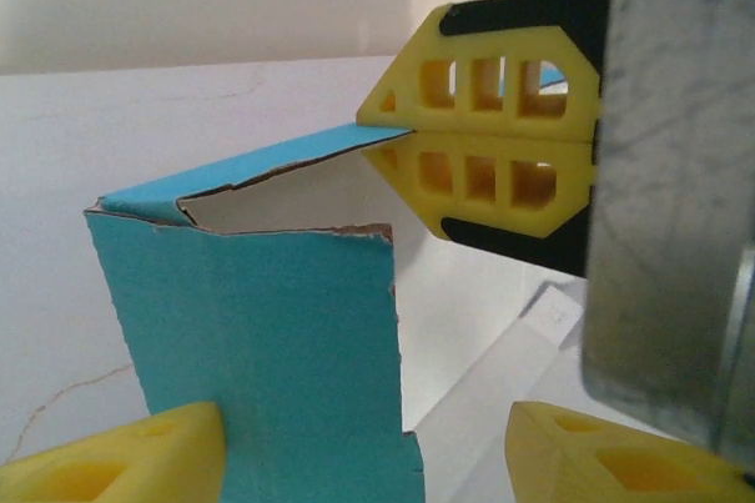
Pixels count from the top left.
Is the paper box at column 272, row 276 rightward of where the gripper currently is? No.
